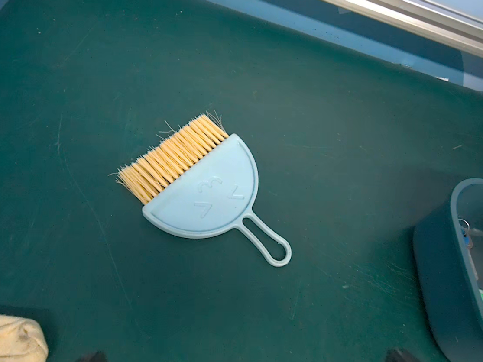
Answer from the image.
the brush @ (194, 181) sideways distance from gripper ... 5 cm left
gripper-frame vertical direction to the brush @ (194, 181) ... down
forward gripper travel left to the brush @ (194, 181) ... 17 cm
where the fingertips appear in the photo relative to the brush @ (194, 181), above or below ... below
